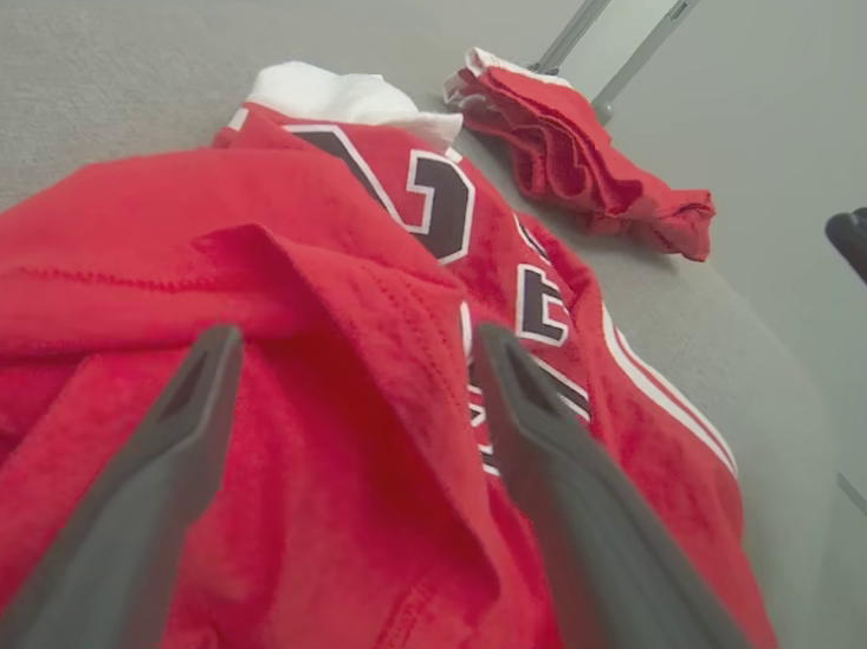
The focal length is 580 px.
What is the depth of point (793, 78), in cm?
88.8
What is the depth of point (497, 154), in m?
0.376
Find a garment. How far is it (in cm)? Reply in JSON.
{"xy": [523, 105], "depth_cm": 34.2}
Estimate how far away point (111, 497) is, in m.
0.071
